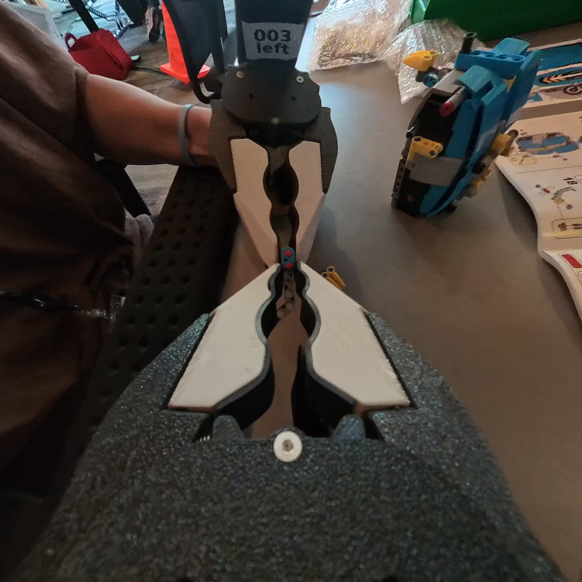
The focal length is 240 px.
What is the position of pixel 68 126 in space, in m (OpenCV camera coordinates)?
(-0.253, -0.187, 0.278)

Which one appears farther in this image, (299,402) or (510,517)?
(299,402)

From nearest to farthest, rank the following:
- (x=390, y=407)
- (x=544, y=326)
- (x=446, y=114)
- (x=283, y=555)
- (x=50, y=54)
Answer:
(x=283, y=555) → (x=390, y=407) → (x=446, y=114) → (x=544, y=326) → (x=50, y=54)

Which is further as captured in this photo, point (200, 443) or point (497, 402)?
point (497, 402)

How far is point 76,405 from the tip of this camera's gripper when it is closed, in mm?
312

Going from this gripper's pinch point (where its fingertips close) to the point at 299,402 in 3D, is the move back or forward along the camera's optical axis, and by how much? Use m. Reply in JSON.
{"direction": "forward", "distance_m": 0.043}

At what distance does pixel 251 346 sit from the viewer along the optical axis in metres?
0.08

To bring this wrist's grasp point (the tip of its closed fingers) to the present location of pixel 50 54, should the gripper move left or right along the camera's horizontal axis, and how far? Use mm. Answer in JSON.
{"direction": "left", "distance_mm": 249}

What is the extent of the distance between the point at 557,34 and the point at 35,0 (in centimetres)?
511.5

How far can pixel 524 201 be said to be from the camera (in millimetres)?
241

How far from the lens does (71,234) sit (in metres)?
0.31

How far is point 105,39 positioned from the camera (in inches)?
86.01

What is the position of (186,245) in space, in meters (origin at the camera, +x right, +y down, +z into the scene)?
(-0.114, -0.049, 0.265)

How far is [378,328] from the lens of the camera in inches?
3.43

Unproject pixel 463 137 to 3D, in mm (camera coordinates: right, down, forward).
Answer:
(122, -109, 173)

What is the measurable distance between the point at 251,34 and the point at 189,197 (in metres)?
0.18

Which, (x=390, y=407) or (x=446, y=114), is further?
(x=446, y=114)

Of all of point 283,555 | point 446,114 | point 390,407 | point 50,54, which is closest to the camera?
point 283,555

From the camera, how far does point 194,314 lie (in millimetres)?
229

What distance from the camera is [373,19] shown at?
0.38 meters

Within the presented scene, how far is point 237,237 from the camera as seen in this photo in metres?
0.29

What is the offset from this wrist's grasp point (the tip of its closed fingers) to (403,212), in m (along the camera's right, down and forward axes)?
(0.121, -0.069, 0.109)

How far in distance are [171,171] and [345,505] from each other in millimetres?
1856

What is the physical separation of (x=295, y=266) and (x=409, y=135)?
0.535ft

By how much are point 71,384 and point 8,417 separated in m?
0.05

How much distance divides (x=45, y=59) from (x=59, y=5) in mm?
5248

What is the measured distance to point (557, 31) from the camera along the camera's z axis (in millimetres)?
348
